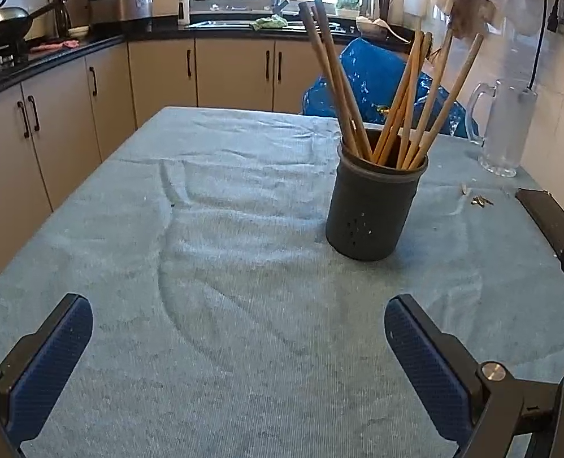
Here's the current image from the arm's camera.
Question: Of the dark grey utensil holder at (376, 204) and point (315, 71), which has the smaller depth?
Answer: dark grey utensil holder at (376, 204)

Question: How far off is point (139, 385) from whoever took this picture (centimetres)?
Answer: 20.1

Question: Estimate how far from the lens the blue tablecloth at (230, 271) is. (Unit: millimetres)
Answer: 299

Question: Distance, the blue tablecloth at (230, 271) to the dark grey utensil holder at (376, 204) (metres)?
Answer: 0.137

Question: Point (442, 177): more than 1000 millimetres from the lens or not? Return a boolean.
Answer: False

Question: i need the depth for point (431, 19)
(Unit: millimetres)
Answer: 1247

